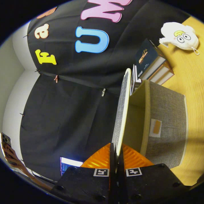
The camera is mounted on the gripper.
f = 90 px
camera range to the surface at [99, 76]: 41.8 inches.
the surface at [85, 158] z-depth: 35.7 inches.
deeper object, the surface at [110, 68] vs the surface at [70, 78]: The surface at [70, 78].
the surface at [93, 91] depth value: 49.4 inches.
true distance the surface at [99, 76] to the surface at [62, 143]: 41.4 inches.
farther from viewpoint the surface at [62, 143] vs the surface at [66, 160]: The surface at [62, 143].
